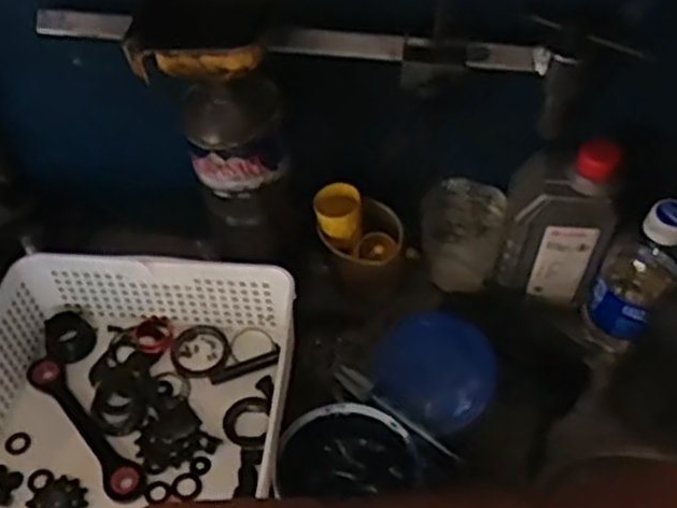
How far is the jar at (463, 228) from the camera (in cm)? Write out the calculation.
Edge pixels: (461, 177), (461, 293)
Real size: about 10.2 cm
Apparent size = 293 - 177 = 116 px
Focal length: about 830 px
Distance = focal length * real size / apparent size = 830 * 10.2 / 116 = 73.0 cm
